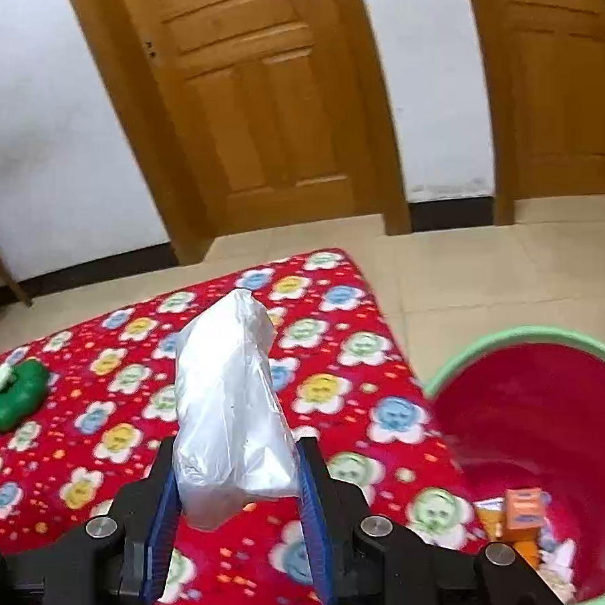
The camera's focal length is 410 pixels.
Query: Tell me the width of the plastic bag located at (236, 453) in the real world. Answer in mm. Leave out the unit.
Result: 29
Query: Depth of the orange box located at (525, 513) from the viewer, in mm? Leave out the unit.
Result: 336
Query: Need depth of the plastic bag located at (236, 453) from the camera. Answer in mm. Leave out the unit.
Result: 107
